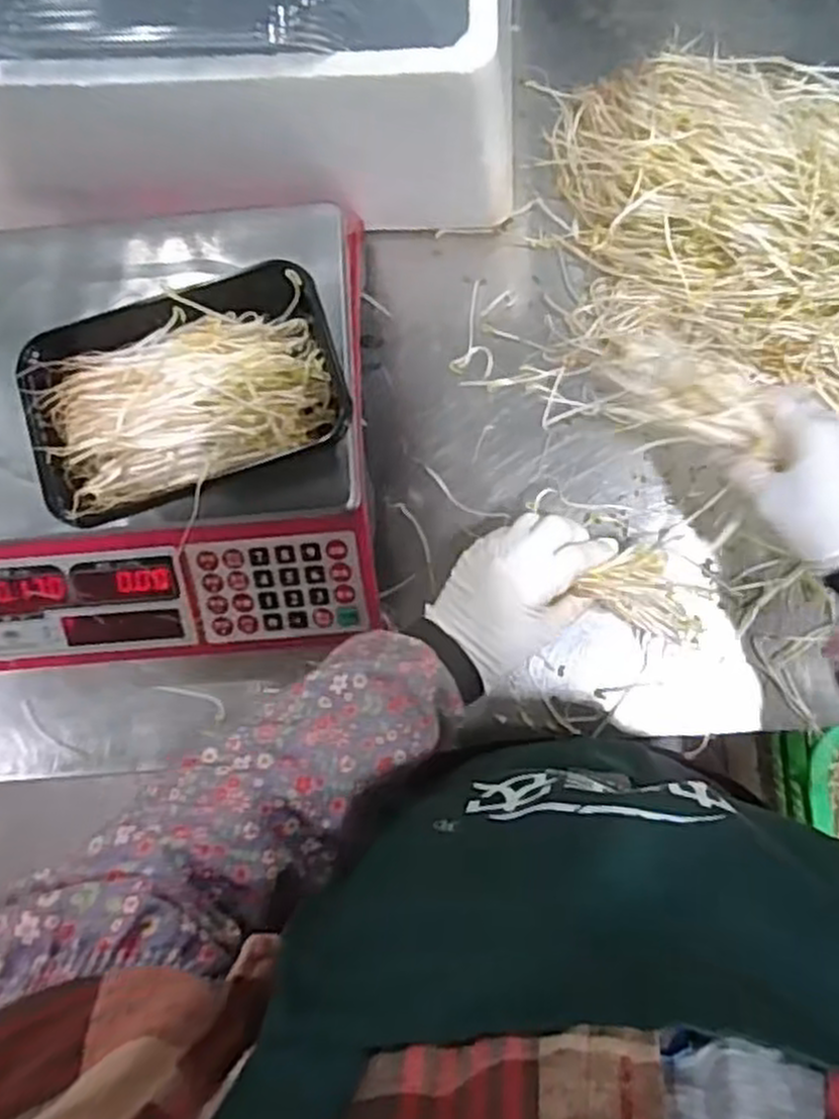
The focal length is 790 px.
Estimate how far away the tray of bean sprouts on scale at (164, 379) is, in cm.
48.5
